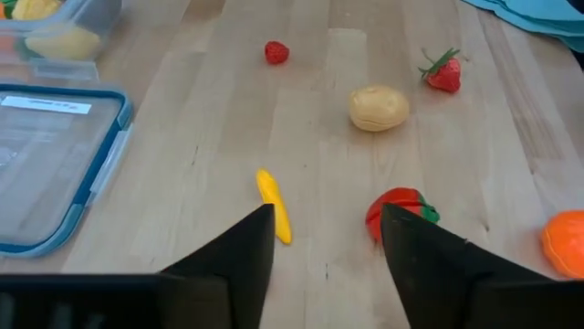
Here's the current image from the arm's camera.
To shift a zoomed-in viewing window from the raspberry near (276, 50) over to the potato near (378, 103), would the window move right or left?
right
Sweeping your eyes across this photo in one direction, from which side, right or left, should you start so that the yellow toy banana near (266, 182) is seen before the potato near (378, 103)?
left
